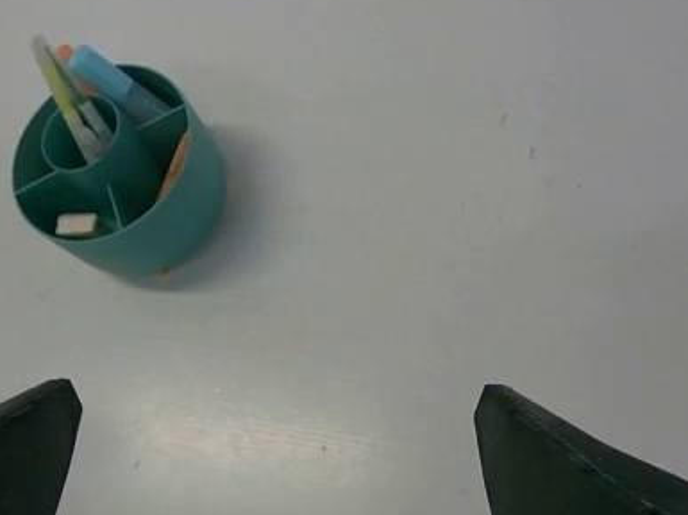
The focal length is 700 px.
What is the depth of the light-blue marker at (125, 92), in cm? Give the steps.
Actual span ~ 7.2 cm
Endpoints: (74, 53), (156, 116)
Span in the image = sqrt((156 - 74)**2 + (116 - 53)**2) = 103 px
Depth = focal length * actual span / span in the image = 700 * 7.2 / 103 = 48.9 cm
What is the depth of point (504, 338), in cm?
48.7
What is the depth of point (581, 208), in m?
0.500
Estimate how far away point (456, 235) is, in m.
0.519
